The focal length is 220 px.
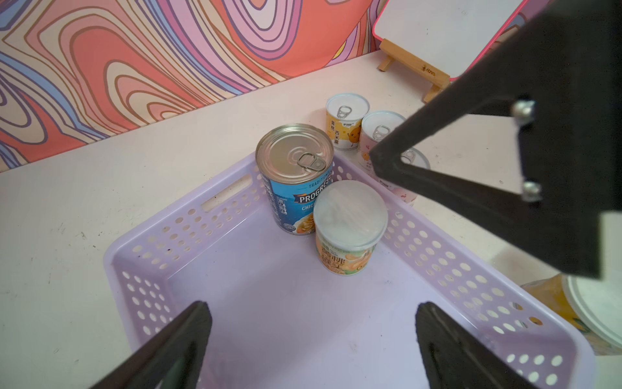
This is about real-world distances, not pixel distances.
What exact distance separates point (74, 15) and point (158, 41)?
0.107 metres

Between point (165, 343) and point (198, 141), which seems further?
point (198, 141)

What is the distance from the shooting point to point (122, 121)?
45.4cm

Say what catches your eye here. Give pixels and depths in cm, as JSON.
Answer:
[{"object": "Progresso soup can", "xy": [296, 199], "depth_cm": 23.2}, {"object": "lavender basket", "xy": [188, 232], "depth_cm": 25.1}]

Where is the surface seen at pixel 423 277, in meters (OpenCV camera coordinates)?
(0.131, 0.096, 0.257)

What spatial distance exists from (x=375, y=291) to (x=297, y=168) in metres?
0.163

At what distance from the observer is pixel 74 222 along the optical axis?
1.059 ft

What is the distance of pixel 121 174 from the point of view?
1.227 feet

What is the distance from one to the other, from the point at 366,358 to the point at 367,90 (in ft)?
1.558

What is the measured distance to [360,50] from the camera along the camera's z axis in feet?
2.082

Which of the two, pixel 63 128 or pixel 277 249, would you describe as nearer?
pixel 277 249

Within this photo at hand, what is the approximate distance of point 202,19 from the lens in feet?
1.377

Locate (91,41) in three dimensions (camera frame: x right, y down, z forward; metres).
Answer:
(-0.371, -0.235, 0.365)

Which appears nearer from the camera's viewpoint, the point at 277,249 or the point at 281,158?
the point at 281,158

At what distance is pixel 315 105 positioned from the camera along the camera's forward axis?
473 millimetres

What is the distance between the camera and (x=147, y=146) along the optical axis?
412mm

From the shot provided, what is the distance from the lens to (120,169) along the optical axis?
38.0 cm

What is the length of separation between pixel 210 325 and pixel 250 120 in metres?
0.412
